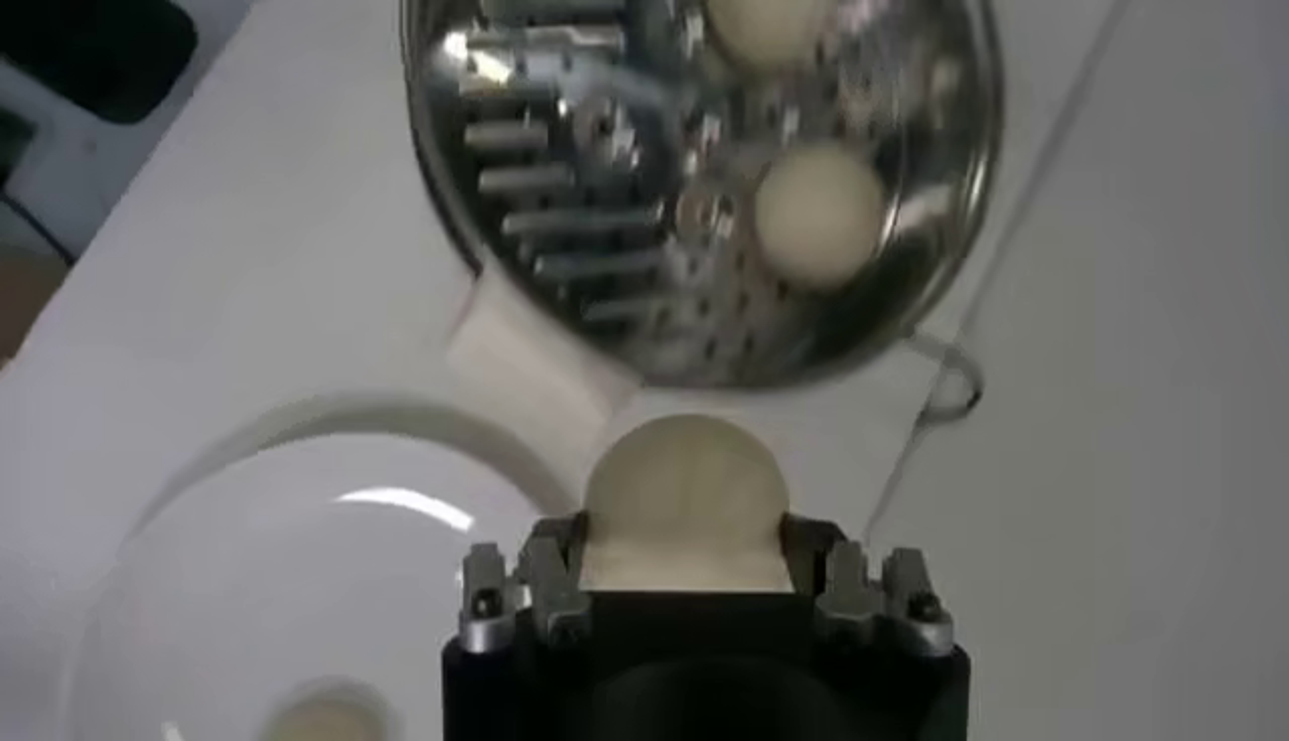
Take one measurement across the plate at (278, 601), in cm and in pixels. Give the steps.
True size ≈ 17.3 cm
Opposite edges: (300, 443), (300, 699)
Size in the image = 699 - 443 = 256 px
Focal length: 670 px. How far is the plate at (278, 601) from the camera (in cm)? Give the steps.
Distance = focal length · true size / size in the image = 670 · 17.3 / 256 = 45.3 cm
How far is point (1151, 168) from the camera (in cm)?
66.6
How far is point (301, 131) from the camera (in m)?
0.44
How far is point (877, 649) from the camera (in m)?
0.15
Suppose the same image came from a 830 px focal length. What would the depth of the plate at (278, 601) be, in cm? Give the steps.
Distance = focal length · true size / size in the image = 830 · 17.3 / 256 = 56.1 cm
